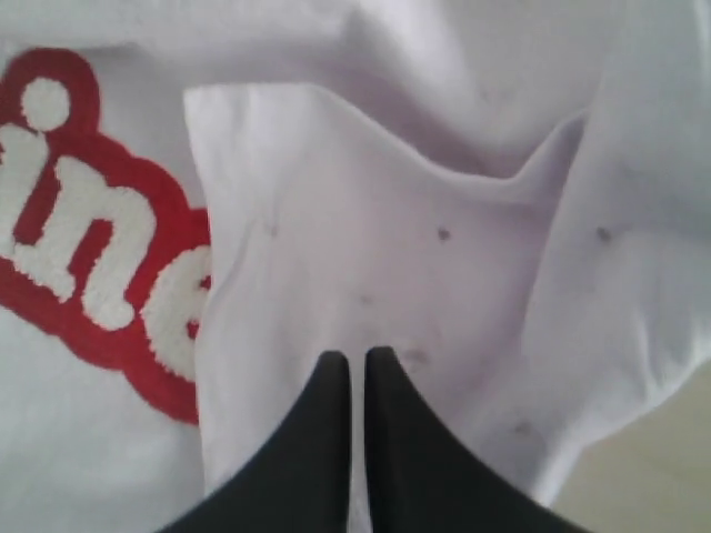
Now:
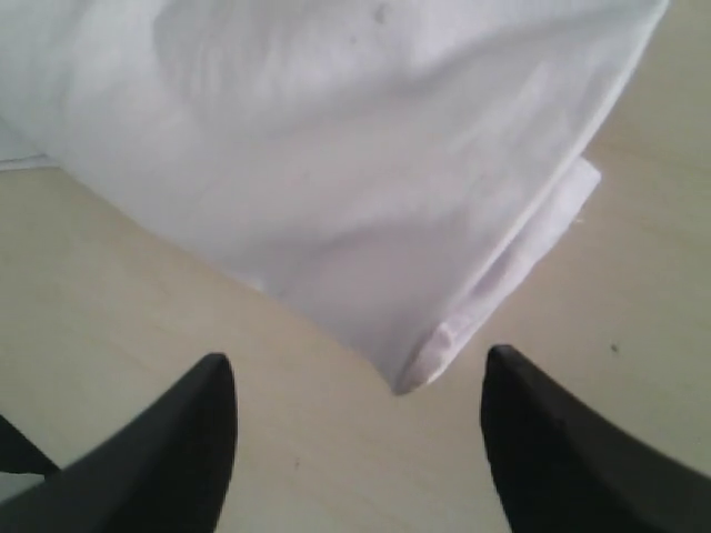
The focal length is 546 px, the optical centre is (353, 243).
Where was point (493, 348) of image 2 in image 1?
on the gripper
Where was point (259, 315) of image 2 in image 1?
out of view
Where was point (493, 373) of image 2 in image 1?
on the gripper
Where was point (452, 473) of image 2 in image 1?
out of view
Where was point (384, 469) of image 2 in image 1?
out of view
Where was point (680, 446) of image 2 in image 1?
out of view
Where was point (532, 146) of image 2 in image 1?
out of view
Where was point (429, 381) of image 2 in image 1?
out of view
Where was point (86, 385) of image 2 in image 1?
out of view
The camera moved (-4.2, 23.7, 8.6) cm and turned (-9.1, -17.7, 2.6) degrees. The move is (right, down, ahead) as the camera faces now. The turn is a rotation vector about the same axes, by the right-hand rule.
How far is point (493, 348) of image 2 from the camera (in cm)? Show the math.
In image 1: it moves with the camera, so can't triangulate
Depth ≈ 11.6 cm
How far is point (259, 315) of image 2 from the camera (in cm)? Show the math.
In image 1: out of view, so can't triangulate
Depth ≈ 19.5 cm
